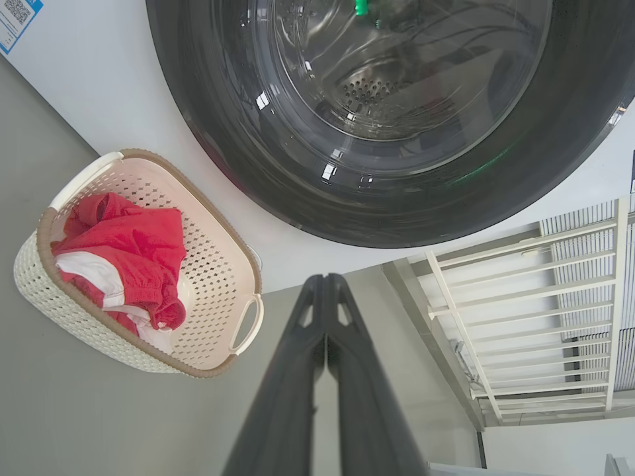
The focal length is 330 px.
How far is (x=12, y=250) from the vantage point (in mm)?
372

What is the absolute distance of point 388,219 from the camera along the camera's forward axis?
428 millimetres

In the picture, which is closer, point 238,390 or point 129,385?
point 129,385

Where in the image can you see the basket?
[43,225]

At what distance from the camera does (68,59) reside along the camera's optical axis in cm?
39.5

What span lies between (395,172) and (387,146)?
3.6 centimetres

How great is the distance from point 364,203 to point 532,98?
0.22m

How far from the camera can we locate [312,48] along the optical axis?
1.233 ft

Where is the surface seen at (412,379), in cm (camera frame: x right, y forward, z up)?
(43.9, 151.7, -65.9)

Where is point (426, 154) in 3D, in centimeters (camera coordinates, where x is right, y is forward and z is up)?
(14.0, 41.3, 10.7)

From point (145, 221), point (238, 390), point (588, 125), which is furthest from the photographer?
point (238, 390)

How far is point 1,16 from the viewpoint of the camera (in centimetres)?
37.1

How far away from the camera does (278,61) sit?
1.225 feet

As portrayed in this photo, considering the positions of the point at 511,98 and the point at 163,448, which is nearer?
the point at 511,98

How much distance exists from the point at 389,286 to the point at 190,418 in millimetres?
1187

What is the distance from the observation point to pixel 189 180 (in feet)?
1.57

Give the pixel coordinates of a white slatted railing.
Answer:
(536,310)

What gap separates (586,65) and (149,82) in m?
0.47

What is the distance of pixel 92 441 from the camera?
0.39m
